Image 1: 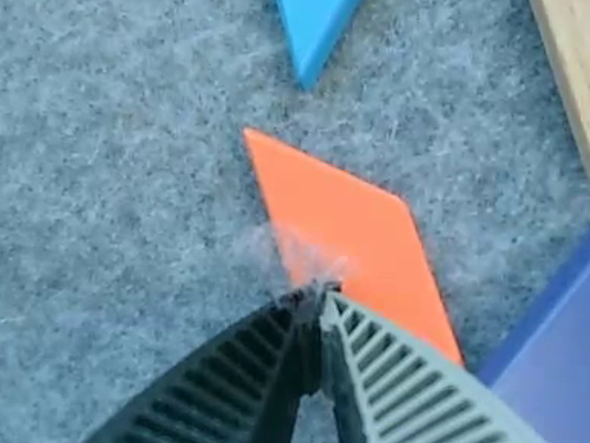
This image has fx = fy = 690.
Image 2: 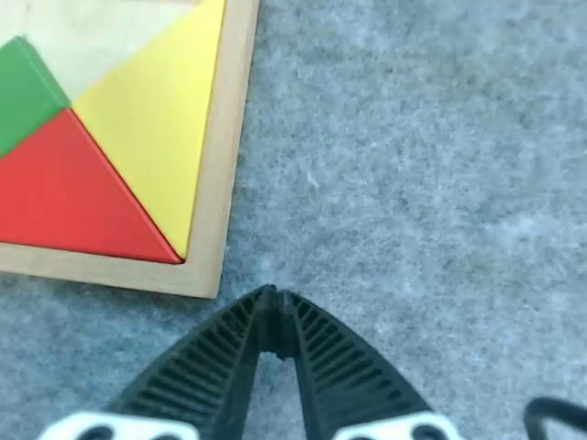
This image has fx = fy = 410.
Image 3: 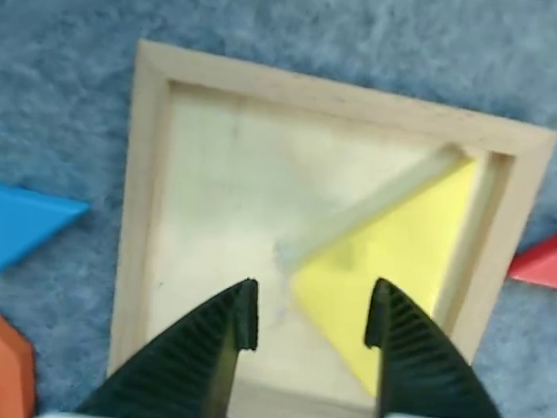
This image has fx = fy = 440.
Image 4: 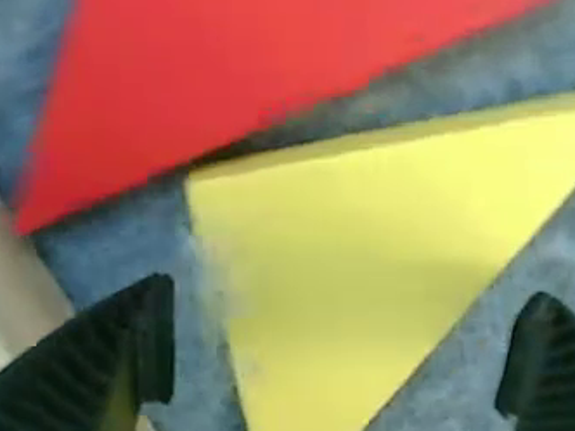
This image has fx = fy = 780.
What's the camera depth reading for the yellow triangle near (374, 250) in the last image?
123mm
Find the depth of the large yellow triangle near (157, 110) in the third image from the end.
139mm
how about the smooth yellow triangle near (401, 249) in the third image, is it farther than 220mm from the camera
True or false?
False
